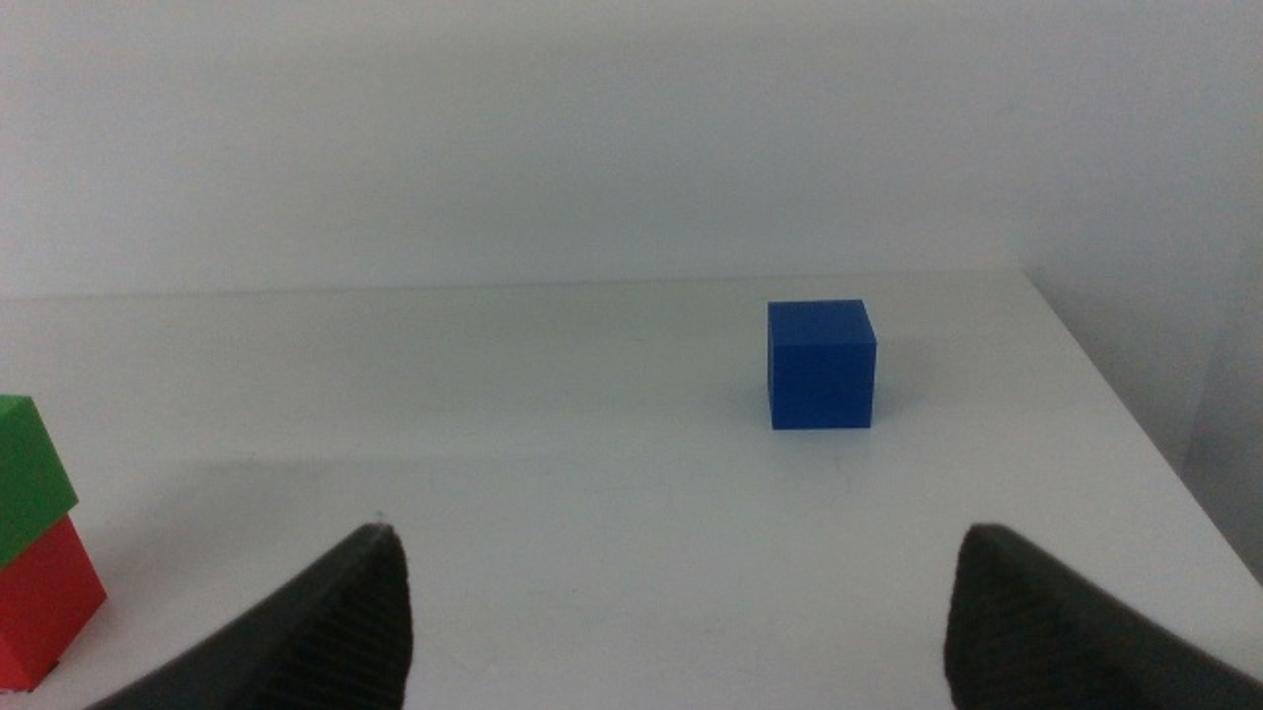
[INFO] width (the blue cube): 51 mm
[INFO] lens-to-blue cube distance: 434 mm
